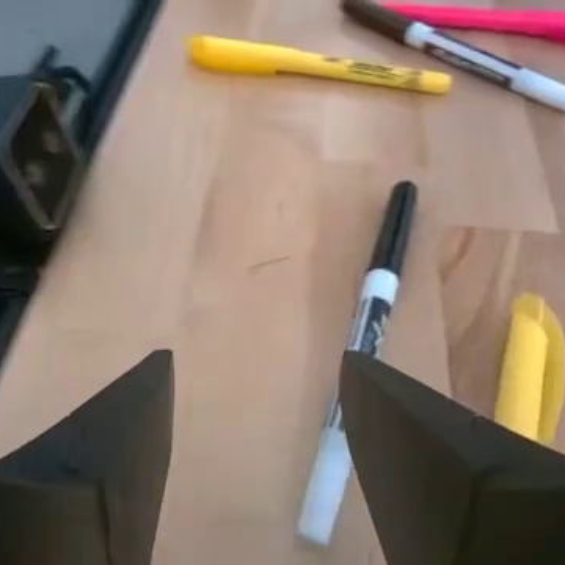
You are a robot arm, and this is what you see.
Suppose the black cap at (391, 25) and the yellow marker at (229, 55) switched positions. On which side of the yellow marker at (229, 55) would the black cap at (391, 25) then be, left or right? left
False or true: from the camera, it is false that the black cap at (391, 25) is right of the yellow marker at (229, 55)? false
